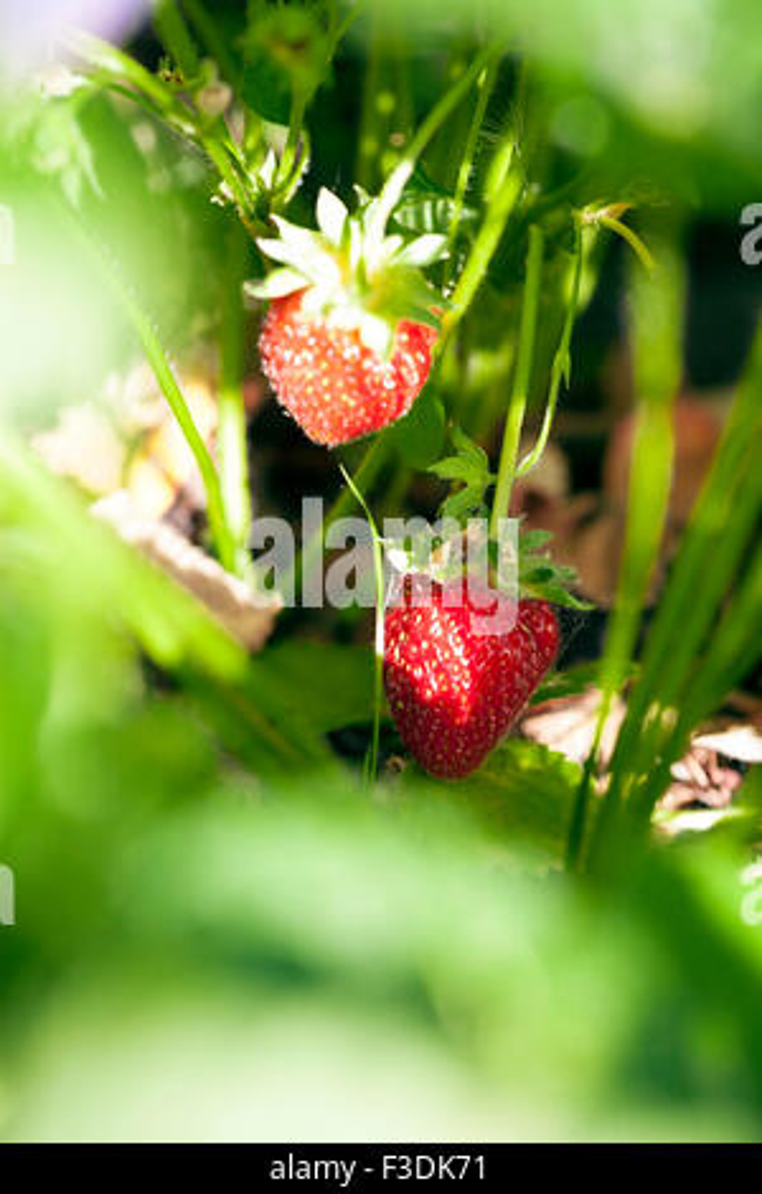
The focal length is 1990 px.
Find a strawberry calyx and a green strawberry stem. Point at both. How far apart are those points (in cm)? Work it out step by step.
Strawberry calyx: at (491, 562), depth ~ 30.1 cm
Green strawberry stem: at (234, 407), depth ~ 35.7 cm
Gap across the image ~ 5.2 cm
Depth gap = 35.7 - 30.1 = 5.6 cm
Distance = sqrt(gap across the image**2 + depth gap**2) = sqrt(5.2**2 + 5.6**2) = 7.6 cm
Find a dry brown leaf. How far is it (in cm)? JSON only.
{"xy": [194, 570], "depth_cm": 35.3}
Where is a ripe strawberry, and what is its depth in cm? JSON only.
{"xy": [346, 321], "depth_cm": 28.3}
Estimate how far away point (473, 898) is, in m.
0.173
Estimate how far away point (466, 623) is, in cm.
30.7
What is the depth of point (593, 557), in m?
0.402
